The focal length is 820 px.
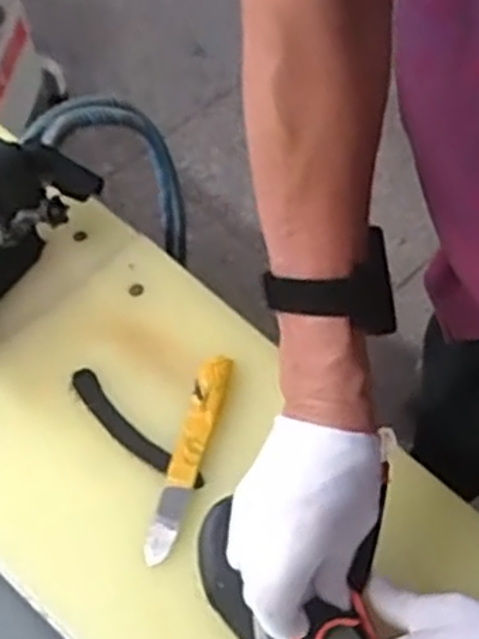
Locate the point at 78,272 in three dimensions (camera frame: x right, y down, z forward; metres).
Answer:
(-0.133, -0.037, 0.721)

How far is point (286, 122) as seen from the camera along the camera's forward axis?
423 mm

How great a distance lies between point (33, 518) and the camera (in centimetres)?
60.6

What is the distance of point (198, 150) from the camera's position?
1.79m

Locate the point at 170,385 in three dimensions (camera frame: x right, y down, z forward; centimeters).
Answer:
(-5.4, 5.5, 67.1)

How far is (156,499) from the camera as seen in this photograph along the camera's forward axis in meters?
0.61

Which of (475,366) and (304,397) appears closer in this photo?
(304,397)

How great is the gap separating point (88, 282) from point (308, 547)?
35.3cm

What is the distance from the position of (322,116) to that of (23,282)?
365 mm

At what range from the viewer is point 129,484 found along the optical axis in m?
0.62

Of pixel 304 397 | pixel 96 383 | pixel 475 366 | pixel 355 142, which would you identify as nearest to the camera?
pixel 355 142

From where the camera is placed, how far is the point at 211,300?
0.71 meters

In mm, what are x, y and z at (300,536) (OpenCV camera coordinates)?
(34, 121, 447)

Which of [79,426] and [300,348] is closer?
[300,348]

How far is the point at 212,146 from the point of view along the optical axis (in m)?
1.80

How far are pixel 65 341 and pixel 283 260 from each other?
278 millimetres

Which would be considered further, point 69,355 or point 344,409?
point 69,355

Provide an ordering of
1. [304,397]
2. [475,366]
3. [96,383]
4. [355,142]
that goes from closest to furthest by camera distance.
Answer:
[355,142] < [304,397] < [475,366] < [96,383]

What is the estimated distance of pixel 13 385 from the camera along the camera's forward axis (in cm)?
66.3

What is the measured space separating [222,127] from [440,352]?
4.024ft

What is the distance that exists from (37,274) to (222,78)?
1278 millimetres

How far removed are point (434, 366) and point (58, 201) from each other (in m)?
0.35

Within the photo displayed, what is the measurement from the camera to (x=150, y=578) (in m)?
0.57
